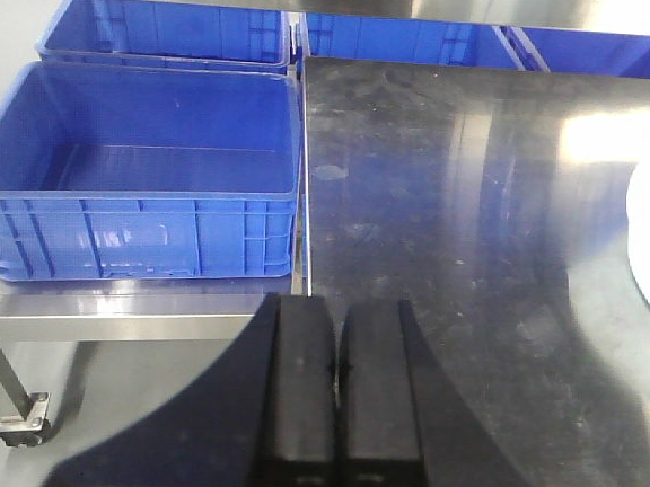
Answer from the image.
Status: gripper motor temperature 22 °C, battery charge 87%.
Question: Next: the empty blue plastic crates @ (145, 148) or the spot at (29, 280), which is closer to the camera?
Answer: The spot at (29, 280)

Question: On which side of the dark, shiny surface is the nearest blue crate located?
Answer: To its left

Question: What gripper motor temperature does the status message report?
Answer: The reported gripper motor temperature is 22 °C.

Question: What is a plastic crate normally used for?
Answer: Storing and carrying items

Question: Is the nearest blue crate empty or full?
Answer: The nearest blue crate is empty.

